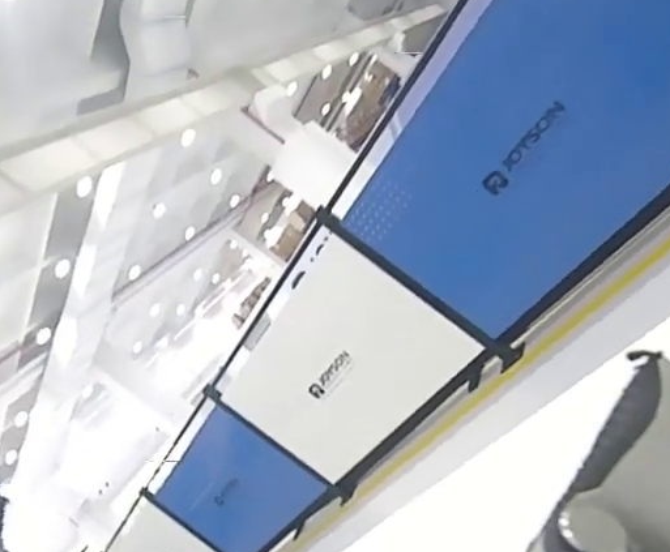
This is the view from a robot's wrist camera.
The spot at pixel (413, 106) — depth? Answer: 2.467 meters.
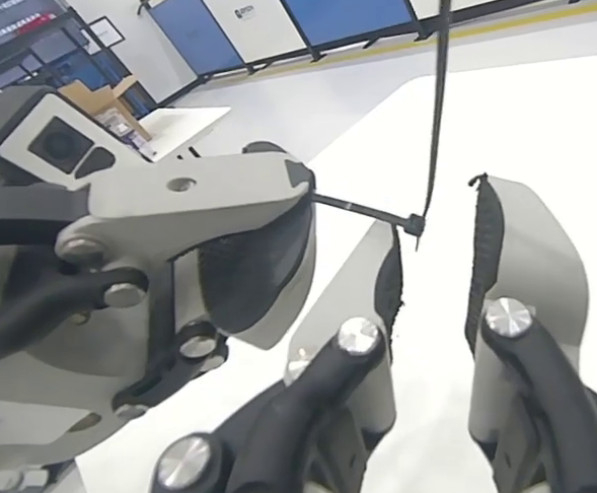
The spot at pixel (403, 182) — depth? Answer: 0.444 meters.
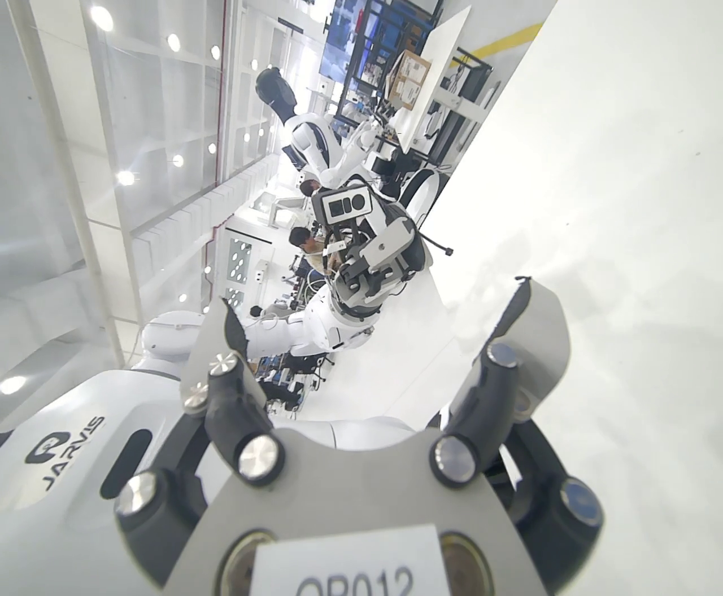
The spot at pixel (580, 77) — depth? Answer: 0.303 meters.
